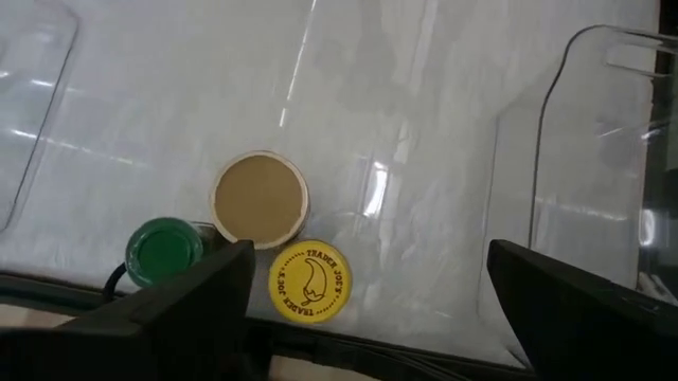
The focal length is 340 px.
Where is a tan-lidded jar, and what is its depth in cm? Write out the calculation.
Location: (260, 189)
Opposite edges: (214, 185), (307, 213)
Apparent size = sqrt((307 - 214)^2 + (213 - 185)^2) = 97 px
True size: about 5.7 cm
Distance = focal length * true size / apparent size = 340 * 5.7 / 97 = 20.0 cm
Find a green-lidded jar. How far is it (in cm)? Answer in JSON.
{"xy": [171, 242], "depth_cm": 20.1}
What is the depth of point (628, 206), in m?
0.34
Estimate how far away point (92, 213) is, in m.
0.30
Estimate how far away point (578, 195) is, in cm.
33.5
